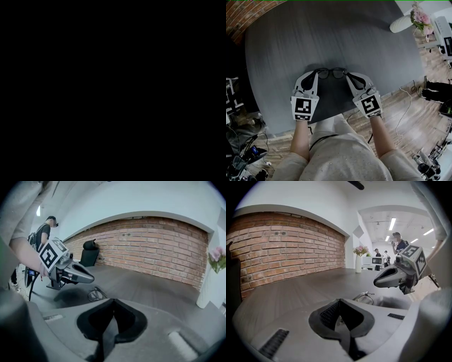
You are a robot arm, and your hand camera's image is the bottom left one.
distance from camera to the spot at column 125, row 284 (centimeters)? 32.7 cm
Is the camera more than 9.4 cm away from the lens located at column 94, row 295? yes
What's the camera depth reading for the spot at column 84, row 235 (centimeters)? 112.9 cm
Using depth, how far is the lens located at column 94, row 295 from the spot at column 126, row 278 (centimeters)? 28.4 cm
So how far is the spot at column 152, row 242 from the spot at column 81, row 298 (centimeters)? 78.0 cm
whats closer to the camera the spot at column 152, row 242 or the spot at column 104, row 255 the spot at column 152, row 242
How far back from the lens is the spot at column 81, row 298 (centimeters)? 18.8 cm
